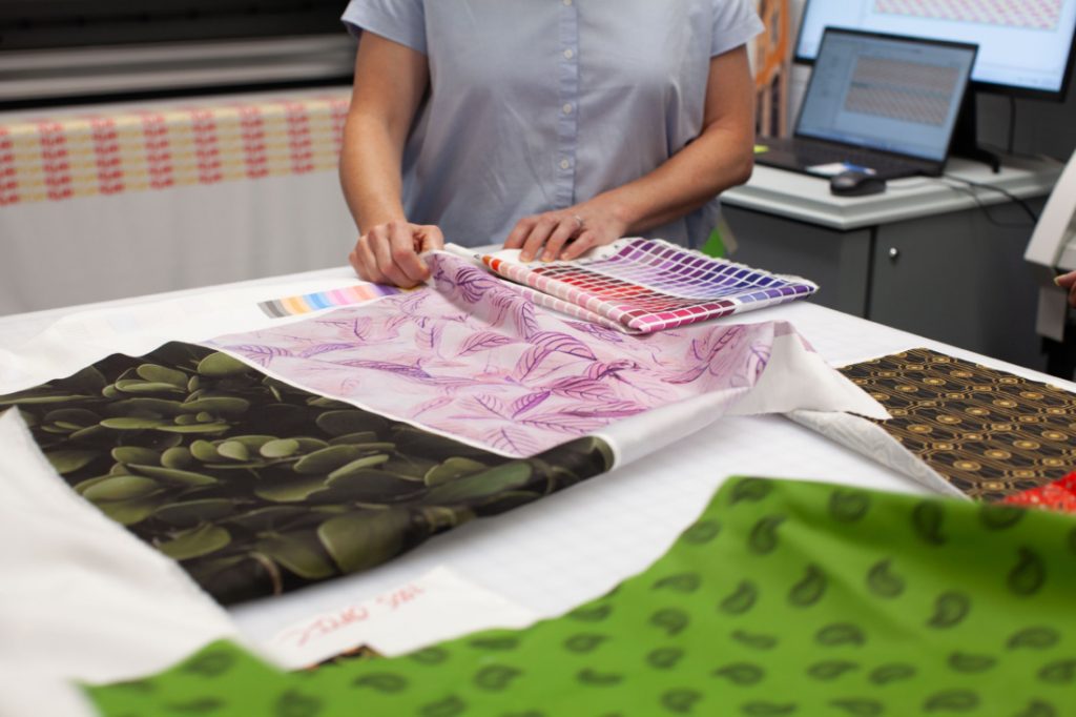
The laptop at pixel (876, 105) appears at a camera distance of 10.4 ft.
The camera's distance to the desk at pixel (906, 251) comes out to 9.6 ft.
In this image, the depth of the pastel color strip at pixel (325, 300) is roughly 6.6 ft.
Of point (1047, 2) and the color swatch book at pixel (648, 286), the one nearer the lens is the color swatch book at pixel (648, 286).
